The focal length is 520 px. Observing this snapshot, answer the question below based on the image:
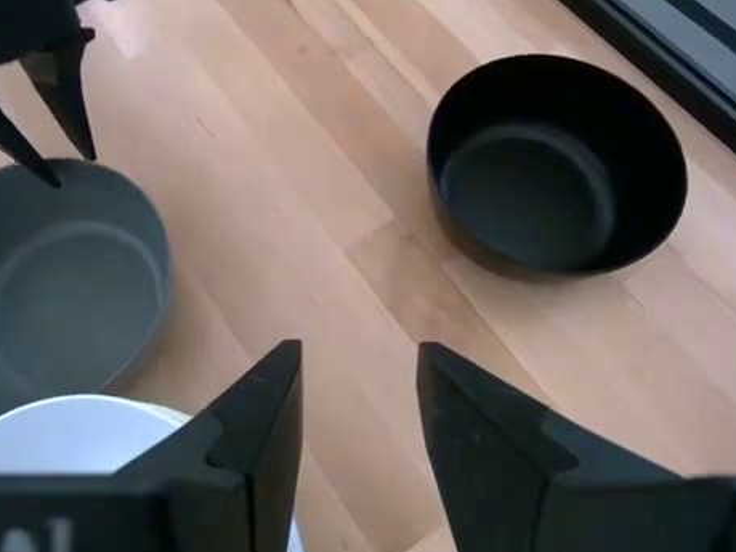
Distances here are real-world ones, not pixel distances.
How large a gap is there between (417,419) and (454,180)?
0.173 meters

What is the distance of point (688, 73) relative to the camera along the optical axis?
0.425 meters

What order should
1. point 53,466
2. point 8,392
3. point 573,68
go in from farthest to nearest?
point 573,68 > point 8,392 > point 53,466

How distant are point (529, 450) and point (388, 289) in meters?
0.290

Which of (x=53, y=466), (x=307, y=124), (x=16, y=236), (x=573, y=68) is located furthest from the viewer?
(x=307, y=124)

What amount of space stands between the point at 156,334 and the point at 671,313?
33.5 centimetres

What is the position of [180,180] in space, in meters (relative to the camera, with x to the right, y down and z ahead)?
(-0.140, -0.071, 0.375)

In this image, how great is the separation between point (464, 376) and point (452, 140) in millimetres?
318

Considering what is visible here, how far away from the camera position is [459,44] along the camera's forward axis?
439mm

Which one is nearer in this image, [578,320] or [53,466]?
[53,466]

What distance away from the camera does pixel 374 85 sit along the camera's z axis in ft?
1.371

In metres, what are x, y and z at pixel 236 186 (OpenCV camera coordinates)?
(-0.098, -0.066, 0.376)

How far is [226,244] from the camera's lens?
359 mm

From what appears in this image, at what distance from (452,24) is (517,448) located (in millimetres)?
450

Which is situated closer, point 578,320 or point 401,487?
point 401,487

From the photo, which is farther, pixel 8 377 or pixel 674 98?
pixel 674 98

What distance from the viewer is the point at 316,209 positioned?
0.374 meters

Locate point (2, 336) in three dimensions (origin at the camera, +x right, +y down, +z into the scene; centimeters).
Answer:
(-24.2, 4.0, 32.1)

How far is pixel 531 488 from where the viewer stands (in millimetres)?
64

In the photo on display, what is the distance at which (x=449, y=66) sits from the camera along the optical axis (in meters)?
0.430

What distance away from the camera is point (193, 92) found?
0.405 meters

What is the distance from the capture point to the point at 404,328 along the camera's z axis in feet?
1.134

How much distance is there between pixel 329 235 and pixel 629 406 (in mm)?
223
